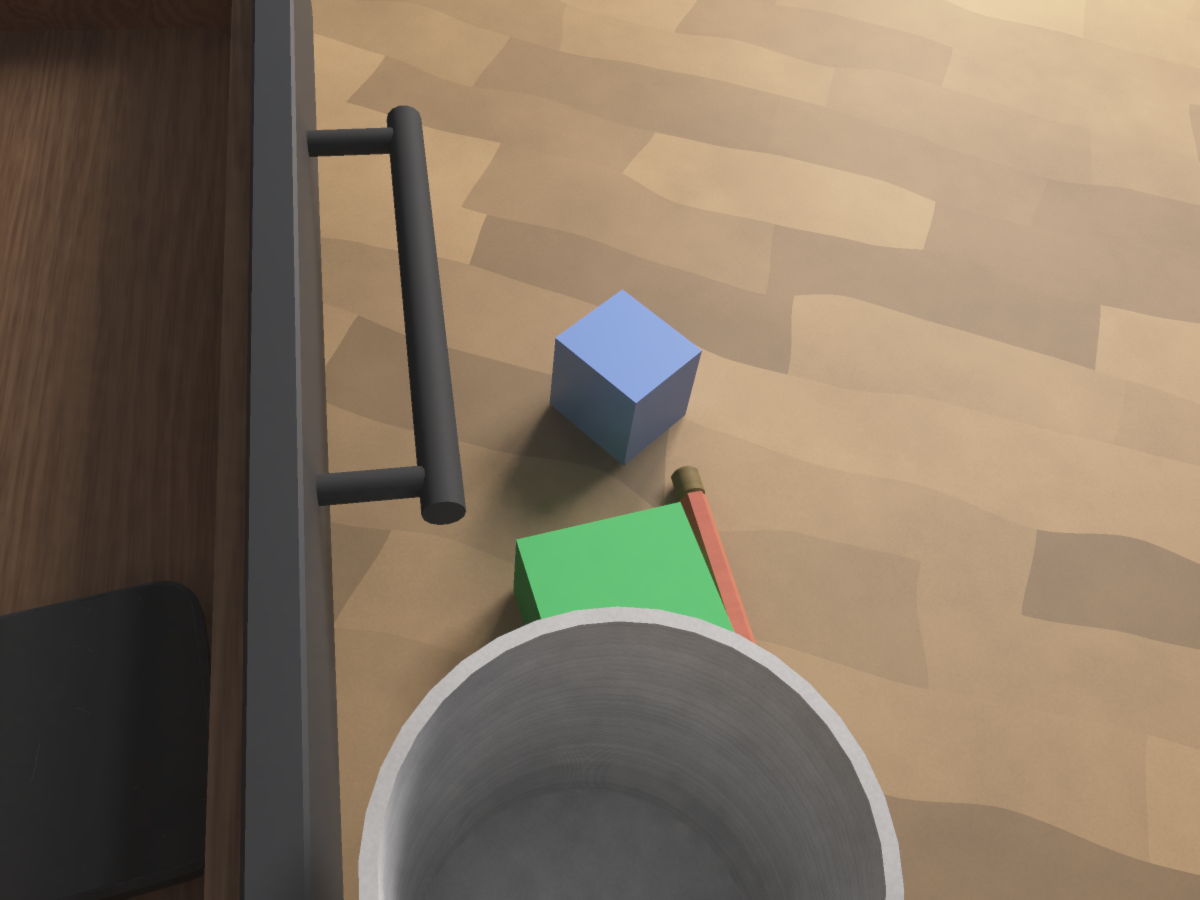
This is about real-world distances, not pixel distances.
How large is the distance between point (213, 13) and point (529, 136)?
4.94 inches

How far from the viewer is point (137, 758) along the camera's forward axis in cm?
25.6

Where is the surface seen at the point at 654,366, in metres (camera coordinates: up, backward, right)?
(0.025, -0.331, 0.016)

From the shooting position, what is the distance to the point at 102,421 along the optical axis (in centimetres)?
31.7

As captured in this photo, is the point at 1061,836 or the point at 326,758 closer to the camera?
the point at 326,758

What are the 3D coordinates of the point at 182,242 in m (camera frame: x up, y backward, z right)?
(0.067, -0.358, -0.134)

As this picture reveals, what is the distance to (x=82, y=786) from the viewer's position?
0.251 metres

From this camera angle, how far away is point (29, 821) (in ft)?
0.806

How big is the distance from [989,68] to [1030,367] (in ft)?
0.559

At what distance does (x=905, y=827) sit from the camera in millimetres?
292

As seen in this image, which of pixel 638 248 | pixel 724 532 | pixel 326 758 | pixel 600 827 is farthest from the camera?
pixel 638 248

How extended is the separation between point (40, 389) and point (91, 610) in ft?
0.267

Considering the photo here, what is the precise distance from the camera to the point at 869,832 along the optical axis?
191 mm

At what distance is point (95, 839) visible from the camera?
24.5 cm

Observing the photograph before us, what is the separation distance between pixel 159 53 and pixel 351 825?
0.955ft

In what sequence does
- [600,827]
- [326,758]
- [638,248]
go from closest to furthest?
[326,758] < [600,827] < [638,248]

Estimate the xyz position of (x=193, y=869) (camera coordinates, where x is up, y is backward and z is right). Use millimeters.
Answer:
(-92, -244, -89)

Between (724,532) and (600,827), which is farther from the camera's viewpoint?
(724,532)

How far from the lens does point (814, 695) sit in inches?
7.91

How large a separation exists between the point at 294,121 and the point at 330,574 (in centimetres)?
12.3

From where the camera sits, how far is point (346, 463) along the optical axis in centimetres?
34.0

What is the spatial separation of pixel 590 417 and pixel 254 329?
11.7 cm

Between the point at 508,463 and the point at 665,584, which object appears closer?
the point at 665,584
